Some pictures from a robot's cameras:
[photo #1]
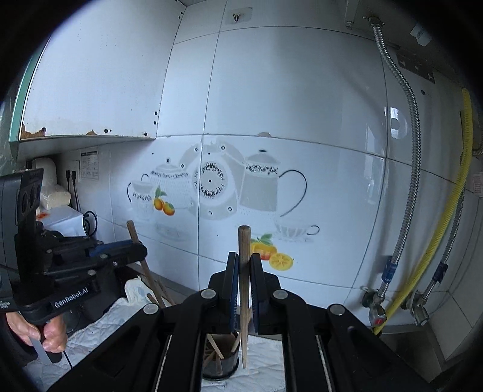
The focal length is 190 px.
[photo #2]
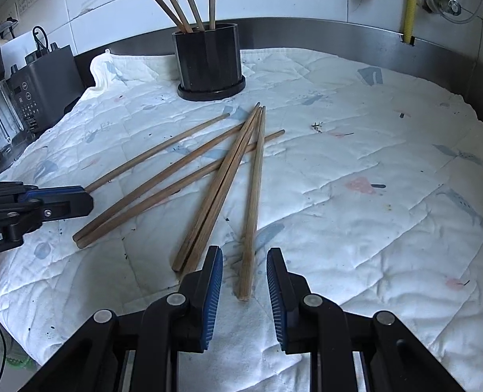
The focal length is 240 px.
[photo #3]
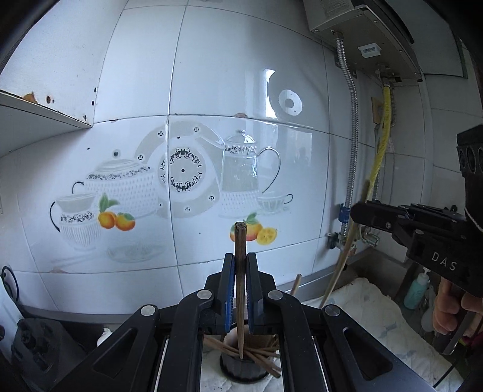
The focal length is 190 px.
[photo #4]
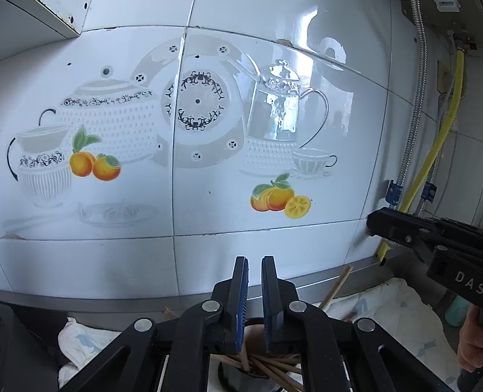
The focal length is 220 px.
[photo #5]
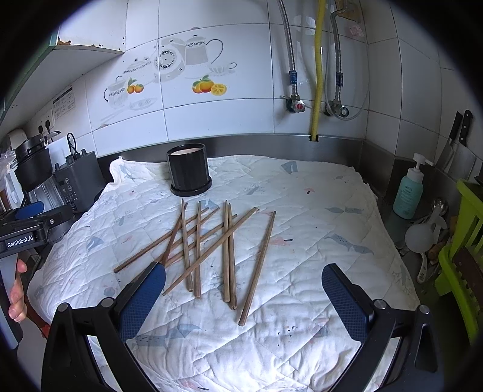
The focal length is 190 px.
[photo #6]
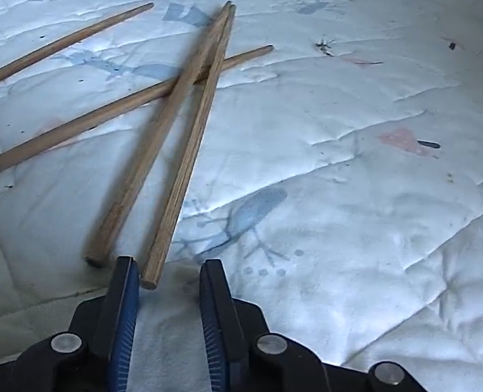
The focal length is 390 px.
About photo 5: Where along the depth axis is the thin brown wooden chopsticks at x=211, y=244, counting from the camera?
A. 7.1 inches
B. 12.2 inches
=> B. 12.2 inches
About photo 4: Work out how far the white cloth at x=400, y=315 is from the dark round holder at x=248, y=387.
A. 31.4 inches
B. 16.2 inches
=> B. 16.2 inches
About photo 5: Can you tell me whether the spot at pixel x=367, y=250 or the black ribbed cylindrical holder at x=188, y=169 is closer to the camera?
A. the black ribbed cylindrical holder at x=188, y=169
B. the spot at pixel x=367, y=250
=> B. the spot at pixel x=367, y=250
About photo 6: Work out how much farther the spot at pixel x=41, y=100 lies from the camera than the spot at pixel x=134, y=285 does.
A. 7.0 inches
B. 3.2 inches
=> B. 3.2 inches
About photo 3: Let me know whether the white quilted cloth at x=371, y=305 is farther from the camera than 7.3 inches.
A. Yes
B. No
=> A. Yes
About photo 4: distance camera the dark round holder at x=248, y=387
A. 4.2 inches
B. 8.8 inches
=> B. 8.8 inches
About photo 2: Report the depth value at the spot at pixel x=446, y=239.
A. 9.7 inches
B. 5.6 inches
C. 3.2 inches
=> B. 5.6 inches
